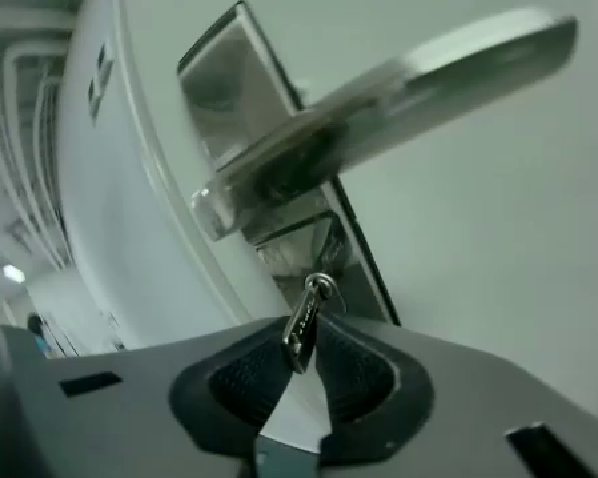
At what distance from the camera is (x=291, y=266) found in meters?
0.134

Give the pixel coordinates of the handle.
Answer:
(409, 99)

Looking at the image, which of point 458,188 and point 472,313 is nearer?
point 458,188

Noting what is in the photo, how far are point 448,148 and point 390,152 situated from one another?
30 millimetres

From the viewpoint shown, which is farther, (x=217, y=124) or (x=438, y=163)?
(x=217, y=124)

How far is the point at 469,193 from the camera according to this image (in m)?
0.086

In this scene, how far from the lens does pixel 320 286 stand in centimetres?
13.6

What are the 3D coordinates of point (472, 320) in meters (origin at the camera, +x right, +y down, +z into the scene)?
(0.119, 0.060, 0.111)

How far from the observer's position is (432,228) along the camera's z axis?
0.328 ft

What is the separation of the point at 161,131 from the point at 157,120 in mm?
12

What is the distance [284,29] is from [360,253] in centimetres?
14.0

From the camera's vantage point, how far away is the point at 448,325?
0.390 ft

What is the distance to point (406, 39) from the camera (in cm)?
6.4

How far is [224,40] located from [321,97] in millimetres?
75

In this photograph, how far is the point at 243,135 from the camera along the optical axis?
109mm

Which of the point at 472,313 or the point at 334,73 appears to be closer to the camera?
the point at 334,73

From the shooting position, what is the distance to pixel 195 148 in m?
0.133

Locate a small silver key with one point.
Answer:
(304, 329)

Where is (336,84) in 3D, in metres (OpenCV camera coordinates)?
(0.020, -0.081, 0.087)
